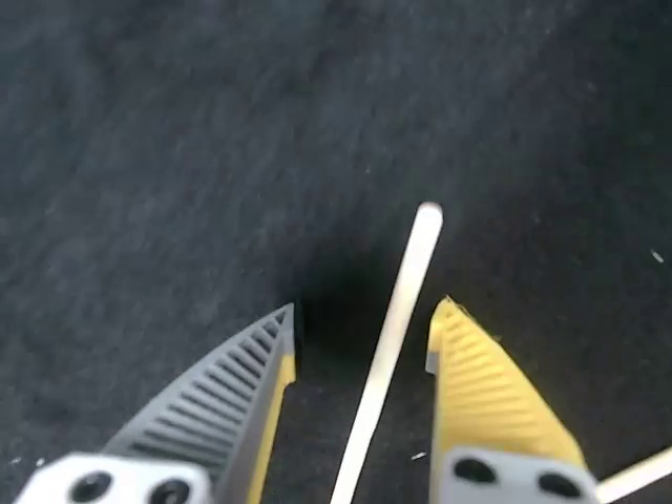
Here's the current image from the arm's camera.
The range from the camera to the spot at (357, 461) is 13.7 cm.
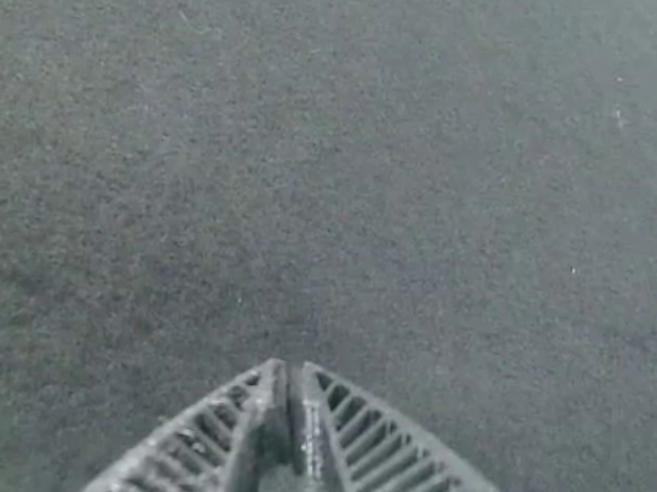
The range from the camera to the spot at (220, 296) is 19.2 cm.
